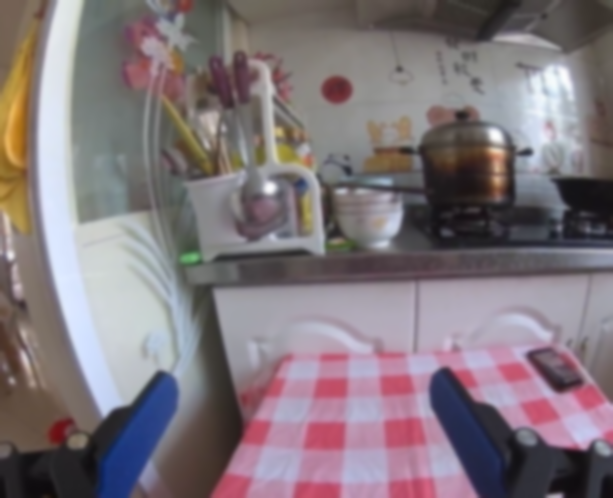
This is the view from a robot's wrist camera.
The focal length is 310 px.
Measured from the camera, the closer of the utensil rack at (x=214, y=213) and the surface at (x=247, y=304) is the utensil rack at (x=214, y=213).
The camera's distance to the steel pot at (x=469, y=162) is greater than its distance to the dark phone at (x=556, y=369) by 23 centimetres.
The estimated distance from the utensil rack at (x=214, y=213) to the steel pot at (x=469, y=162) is 55 centimetres.
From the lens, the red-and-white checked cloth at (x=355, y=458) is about 33 centimetres away.
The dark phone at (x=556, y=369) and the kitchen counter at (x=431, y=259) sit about 32 centimetres from each other.
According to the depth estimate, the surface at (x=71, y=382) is 39 centimetres from the camera.
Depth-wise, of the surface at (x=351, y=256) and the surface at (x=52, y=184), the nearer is the surface at (x=52, y=184).
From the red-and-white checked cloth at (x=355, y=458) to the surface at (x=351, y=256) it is 32 centimetres.
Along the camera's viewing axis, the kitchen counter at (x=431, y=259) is 50 centimetres out.
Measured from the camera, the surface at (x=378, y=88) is 95 centimetres away.
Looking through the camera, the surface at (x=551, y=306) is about 49 centimetres away.
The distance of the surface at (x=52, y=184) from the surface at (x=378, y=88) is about 98 centimetres.
